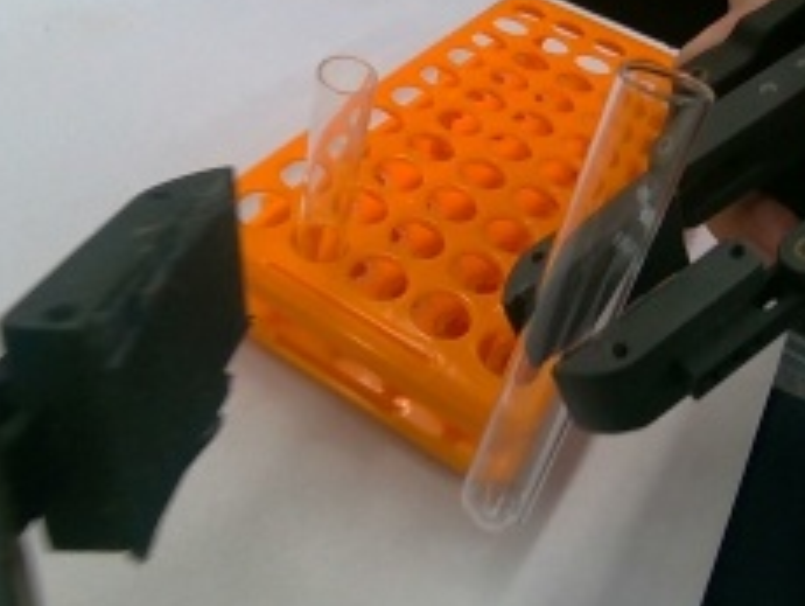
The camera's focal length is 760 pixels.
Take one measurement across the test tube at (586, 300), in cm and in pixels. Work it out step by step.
Actual size ~ 1.4 cm
Edge pixels: (540, 282), (615, 312)
Apparent size = sqrt((615 - 540)**2 + (312 - 282)**2) = 81 px
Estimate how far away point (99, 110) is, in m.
0.337
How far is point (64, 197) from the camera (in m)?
0.294
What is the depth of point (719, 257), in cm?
13.0
